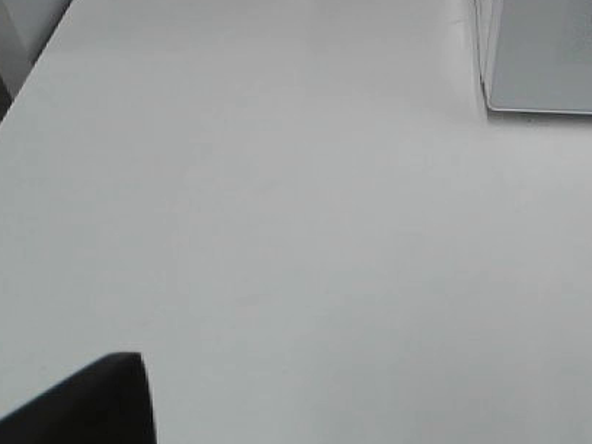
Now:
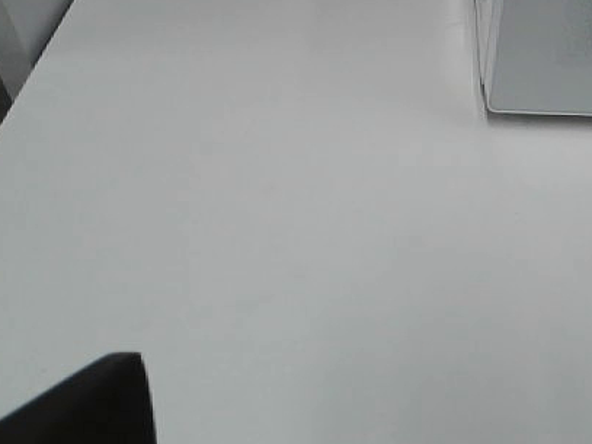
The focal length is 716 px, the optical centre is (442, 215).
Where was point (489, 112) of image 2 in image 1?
[489, 110]
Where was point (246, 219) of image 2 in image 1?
[246, 217]
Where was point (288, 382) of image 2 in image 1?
[288, 381]
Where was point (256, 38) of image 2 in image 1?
[256, 36]
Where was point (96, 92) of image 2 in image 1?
[96, 91]
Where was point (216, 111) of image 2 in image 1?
[215, 109]
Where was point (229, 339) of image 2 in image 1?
[228, 338]
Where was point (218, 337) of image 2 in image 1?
[218, 335]
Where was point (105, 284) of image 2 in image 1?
[105, 283]
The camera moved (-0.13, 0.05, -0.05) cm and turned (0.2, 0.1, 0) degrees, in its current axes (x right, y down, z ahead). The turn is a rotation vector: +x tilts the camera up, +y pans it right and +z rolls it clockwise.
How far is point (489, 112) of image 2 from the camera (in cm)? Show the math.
Match in image 1: (489, 110)
Lens distortion: small
Without the rotation = (489, 110) rotated by (-0.2, -0.1, 0) degrees = (488, 113)
Disparity in x = 488 - 489 = -1 px, too small to triangulate
Estimated depth ≈ 54.3 cm
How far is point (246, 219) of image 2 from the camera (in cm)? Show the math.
Match in image 1: (246, 217)
Lens distortion: small
Without the rotation = (246, 217) rotated by (-0.2, -0.1, 0) degrees = (245, 220)
Disparity in x = 245 - 246 = -1 px, too small to triangulate
Estimated depth ≈ 46.2 cm
